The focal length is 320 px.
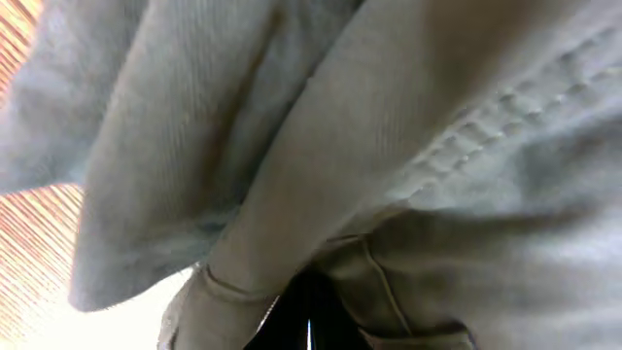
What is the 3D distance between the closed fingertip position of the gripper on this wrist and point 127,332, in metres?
0.107

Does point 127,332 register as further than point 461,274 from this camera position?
Yes

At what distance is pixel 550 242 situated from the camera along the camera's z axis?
3.72 inches

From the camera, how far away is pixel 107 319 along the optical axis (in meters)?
0.145

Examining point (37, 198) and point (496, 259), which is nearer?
point (496, 259)

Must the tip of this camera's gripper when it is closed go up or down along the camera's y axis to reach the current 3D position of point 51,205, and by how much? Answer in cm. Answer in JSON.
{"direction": "up", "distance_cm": 2.2}

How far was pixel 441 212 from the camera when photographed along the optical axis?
9.7 cm

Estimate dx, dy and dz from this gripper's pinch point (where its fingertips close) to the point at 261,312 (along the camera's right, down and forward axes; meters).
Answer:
(-0.016, 0.012, 0.010)

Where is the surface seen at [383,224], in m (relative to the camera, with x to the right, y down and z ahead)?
(0.022, 0.015, 0.099)

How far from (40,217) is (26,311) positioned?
0.177 ft

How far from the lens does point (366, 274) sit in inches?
4.00

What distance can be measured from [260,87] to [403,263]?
2.75 inches

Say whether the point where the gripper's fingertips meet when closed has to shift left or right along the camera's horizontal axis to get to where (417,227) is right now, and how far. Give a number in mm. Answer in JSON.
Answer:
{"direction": "right", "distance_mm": 34}

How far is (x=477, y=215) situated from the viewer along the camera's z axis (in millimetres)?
96

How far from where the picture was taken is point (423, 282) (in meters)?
0.100

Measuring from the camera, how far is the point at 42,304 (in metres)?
0.145

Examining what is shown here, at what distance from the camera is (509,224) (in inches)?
3.74

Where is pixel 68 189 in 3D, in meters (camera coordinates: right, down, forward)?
(-0.098, 0.005, 0.125)

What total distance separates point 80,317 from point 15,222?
5.2 centimetres

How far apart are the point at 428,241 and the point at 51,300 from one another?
167 mm

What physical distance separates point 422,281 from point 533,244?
35 mm

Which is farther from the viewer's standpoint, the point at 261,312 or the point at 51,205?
the point at 51,205

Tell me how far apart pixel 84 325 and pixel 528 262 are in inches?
7.34

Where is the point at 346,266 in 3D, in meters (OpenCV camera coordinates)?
(0.011, 0.029, 0.102)

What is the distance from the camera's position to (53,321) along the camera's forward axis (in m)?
0.148
